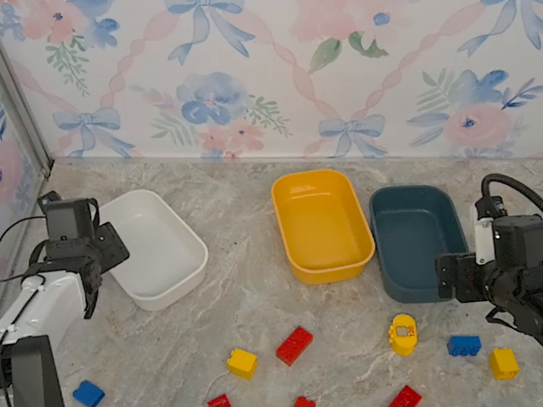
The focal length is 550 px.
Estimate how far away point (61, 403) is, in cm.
50.2
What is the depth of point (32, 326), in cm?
52.5
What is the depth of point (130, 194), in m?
1.088
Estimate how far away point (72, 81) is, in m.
1.108
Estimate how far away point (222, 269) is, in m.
1.051
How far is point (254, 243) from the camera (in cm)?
109.4
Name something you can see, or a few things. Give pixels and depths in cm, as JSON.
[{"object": "yellow rounded 120 lego", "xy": [404, 327], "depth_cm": 94.6}, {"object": "yellow square lego", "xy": [241, 363], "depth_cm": 90.9}, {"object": "red lego", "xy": [407, 397], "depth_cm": 88.0}, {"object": "yellow plastic container", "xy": [322, 226], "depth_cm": 116.4}]
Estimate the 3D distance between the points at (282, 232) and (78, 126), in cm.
52.2
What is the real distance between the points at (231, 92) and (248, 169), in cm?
17.9
